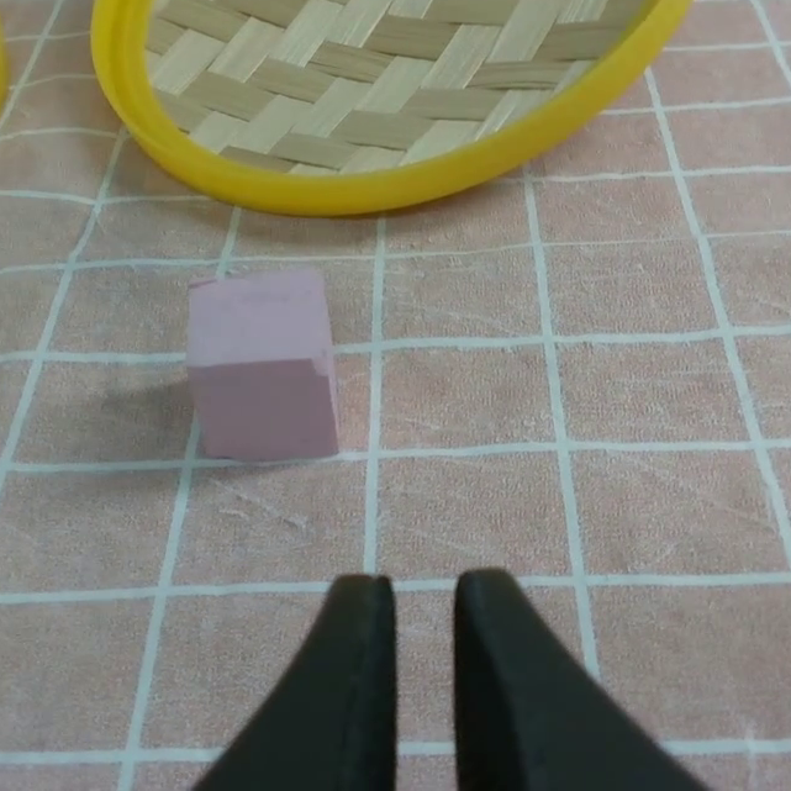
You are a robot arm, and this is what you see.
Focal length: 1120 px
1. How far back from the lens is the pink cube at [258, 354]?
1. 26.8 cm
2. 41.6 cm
1
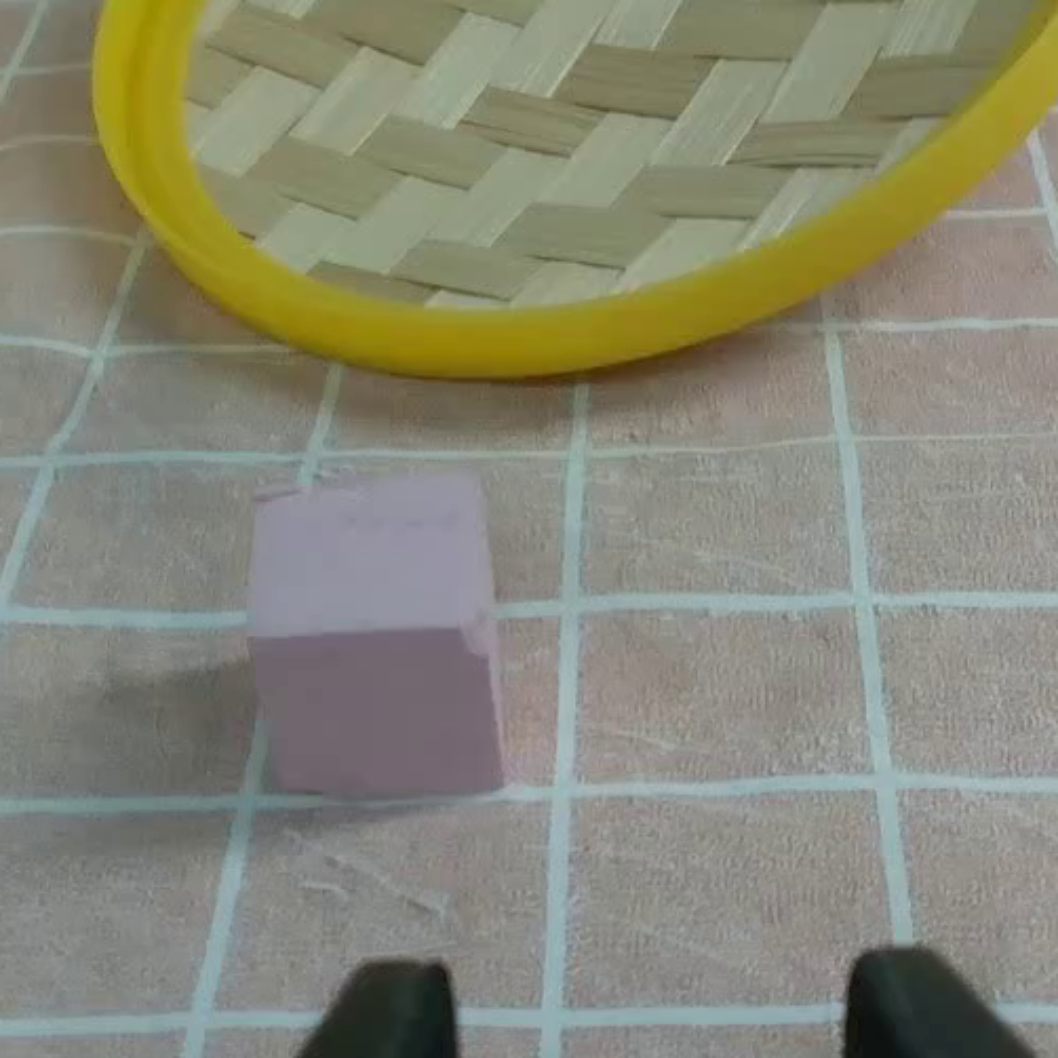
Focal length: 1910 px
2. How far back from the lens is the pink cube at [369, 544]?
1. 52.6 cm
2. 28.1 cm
2
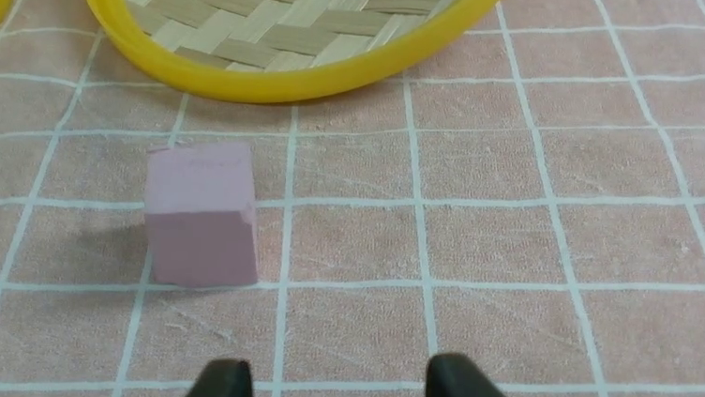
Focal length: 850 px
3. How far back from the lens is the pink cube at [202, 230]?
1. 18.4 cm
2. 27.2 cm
2
